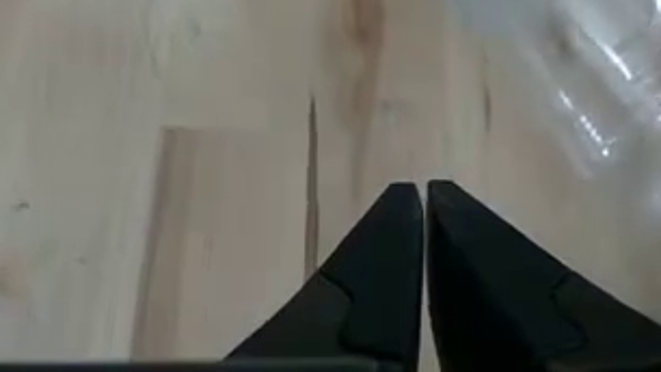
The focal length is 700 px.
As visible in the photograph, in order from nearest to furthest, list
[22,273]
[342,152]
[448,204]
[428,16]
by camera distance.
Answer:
[448,204], [22,273], [342,152], [428,16]

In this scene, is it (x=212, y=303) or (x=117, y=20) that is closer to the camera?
(x=212, y=303)

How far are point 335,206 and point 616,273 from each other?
0.085m

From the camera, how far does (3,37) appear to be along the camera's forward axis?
21.4 centimetres

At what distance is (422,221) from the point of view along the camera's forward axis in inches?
3.58

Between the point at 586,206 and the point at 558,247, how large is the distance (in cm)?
1.7

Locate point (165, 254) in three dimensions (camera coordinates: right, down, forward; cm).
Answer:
(-4.4, 1.8, 19.6)

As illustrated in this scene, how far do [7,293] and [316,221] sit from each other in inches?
3.23

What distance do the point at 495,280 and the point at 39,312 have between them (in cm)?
14.8

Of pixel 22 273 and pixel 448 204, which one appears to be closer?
pixel 448 204

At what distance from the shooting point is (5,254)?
19.2 centimetres

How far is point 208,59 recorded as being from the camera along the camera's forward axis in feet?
0.715

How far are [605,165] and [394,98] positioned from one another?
6.9 centimetres

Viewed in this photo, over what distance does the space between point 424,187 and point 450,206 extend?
116 mm

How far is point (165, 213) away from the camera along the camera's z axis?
0.200m

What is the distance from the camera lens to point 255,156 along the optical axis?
209 millimetres

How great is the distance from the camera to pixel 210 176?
0.205m

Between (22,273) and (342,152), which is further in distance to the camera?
(342,152)

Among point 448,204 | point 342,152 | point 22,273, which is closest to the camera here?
point 448,204

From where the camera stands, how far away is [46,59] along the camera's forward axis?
0.698ft

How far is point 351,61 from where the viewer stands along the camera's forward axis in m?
0.223

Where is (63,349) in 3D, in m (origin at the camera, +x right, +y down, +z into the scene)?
(-0.066, 0.040, 0.186)

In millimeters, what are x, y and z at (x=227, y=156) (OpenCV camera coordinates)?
(-30, -9, 208)
